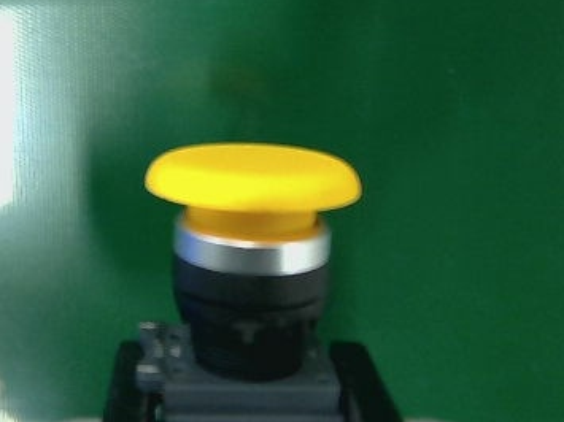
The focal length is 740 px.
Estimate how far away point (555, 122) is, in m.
0.193
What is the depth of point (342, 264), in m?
0.197
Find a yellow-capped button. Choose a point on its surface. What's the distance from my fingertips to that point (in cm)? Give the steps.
Where the fingertips would meet: pixel (252, 384), depth ≈ 16.0 cm
Yellow-capped button: pixel (251, 192), depth ≈ 14.0 cm
Ahead = object depth - fingertip depth = 14.0 - 16.0 = -2.0 cm
Right of the fingertips ≈ -0.2 cm
Down from the fingertips ≈ -4.4 cm
Total distance = sqrt(ahead^2 + right^2 + down^2) = sqrt((-2.0)^2 + (-0.2)^2 + (-4.4)^2) = 4.8 cm
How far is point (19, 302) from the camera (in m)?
0.196
